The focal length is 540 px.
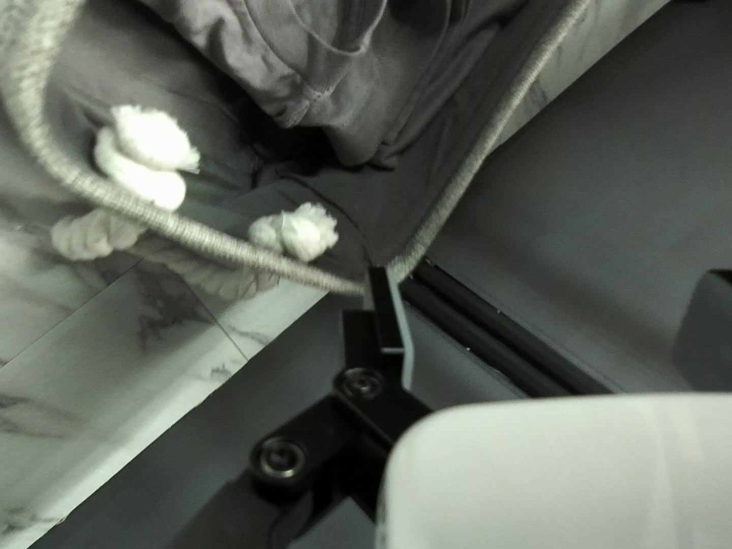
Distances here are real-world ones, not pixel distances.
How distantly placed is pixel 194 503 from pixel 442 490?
1.279 feet

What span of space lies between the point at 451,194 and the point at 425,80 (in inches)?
2.86

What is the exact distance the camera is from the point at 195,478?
0.407 metres

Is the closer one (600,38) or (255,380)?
(255,380)

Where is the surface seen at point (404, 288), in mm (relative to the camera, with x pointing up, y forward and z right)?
(-13, 480, 33)

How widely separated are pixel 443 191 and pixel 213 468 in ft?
0.933

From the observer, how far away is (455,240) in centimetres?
50.5

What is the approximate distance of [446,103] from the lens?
0.298 m

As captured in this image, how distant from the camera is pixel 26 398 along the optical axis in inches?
11.88

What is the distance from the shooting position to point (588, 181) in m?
0.507

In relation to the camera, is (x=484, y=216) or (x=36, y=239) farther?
(x=484, y=216)

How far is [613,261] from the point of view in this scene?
0.465 meters

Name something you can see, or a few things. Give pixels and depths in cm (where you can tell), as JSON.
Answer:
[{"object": "rope handle", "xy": [213, 277]}, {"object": "sweatshirt", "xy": [300, 87], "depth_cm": 25.8}, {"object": "basket", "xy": [222, 244], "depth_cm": 17.9}]

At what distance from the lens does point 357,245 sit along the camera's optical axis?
0.271m

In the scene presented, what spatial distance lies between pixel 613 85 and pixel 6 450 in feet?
1.974

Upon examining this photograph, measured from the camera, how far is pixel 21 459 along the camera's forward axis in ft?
1.063

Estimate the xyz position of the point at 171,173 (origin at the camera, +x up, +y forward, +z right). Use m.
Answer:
(0.035, 0.178, -0.067)

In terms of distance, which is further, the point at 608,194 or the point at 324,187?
the point at 608,194
